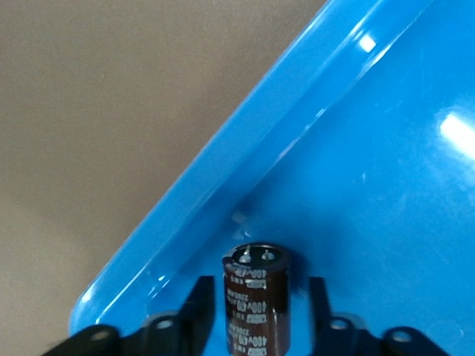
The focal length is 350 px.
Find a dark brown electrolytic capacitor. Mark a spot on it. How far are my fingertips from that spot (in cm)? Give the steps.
Where the fingertips would meet: at (260, 308), depth ≈ 16.4 cm
Dark brown electrolytic capacitor: at (257, 307), depth ≈ 12.7 cm
Forward = object depth - fingertip depth = 12.7 - 16.4 = -3.7 cm
Right of the fingertips ≈ 0.1 cm
Down from the fingertips ≈ -1.4 cm
Total distance = sqrt(forward^2 + right^2 + down^2) = sqrt((-3.7)^2 + 0.1^2 + (-1.4)^2) = 4.0 cm
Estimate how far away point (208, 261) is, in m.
0.168
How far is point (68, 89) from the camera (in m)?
0.165
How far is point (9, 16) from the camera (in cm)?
16.2
